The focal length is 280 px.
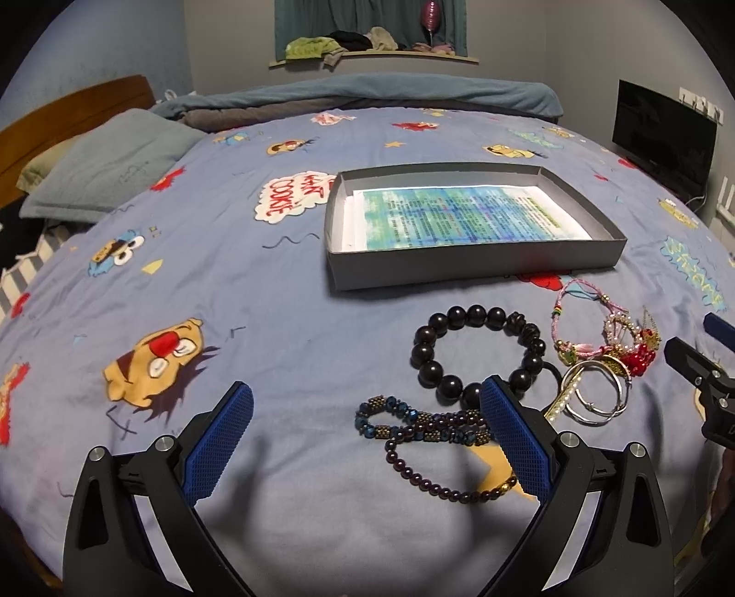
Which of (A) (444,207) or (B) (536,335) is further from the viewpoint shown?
(A) (444,207)

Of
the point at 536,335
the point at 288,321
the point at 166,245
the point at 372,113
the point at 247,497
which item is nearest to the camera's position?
the point at 247,497

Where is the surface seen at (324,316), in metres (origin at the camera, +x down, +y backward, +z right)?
(0.009, -0.208, -0.032)

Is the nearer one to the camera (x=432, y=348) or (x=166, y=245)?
(x=432, y=348)

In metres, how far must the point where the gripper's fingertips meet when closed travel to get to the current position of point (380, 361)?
0.046

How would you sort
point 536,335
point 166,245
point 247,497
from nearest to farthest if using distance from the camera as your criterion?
1. point 247,497
2. point 536,335
3. point 166,245

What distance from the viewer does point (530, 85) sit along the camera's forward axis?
821 millimetres

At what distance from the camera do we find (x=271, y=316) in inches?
8.28

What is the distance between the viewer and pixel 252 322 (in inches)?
8.12

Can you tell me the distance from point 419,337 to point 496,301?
0.073 metres

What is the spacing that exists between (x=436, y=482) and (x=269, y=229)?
0.945 ft

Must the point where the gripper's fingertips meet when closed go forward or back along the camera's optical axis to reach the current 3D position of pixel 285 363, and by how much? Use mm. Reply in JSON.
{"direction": "forward", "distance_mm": 46}

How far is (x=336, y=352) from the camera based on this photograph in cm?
18.3

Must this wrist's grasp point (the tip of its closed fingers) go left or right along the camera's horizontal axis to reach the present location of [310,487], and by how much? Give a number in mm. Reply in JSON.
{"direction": "left", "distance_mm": 28}

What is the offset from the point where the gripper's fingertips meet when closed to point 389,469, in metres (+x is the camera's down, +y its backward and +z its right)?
(0.049, 0.005, 0.011)

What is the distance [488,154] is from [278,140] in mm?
514

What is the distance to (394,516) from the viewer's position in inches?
4.24

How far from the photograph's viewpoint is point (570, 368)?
0.485 ft

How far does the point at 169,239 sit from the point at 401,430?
362 mm

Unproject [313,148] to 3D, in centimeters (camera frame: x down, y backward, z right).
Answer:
(-33.3, -53.5, -11.7)

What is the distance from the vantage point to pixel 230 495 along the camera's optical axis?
111 millimetres

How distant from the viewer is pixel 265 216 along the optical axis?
0.320 metres

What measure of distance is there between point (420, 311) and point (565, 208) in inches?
10.65

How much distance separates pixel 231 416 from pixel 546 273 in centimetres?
25.3

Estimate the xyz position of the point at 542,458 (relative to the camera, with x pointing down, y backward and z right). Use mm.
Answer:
(43, -59, 48)

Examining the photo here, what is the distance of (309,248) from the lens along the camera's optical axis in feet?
0.877

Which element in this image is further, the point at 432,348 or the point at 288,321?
the point at 288,321
